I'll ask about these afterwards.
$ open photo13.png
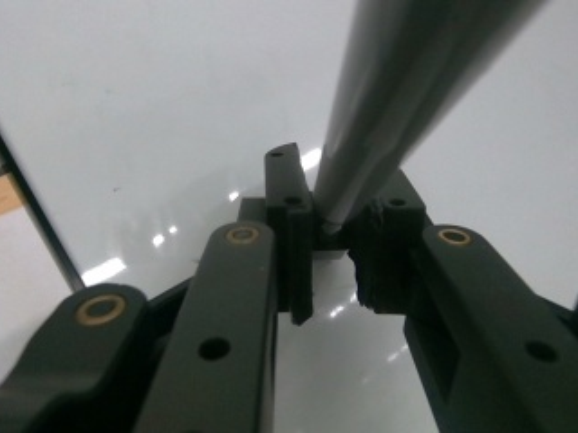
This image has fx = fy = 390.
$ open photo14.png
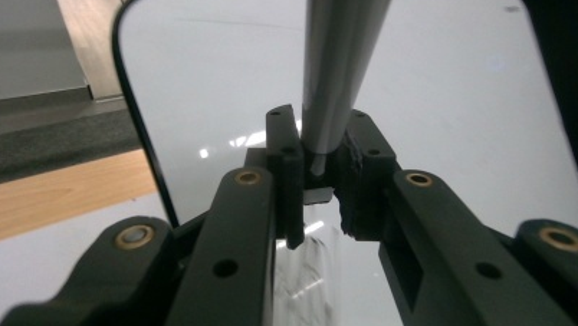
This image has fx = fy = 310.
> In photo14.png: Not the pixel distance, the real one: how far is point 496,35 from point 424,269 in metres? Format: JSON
{"value_m": 0.314}
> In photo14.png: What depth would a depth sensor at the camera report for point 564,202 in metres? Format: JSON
{"value_m": 0.298}
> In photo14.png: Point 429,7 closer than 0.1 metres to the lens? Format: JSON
{"value": false}
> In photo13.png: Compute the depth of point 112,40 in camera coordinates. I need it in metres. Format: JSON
{"value_m": 0.117}
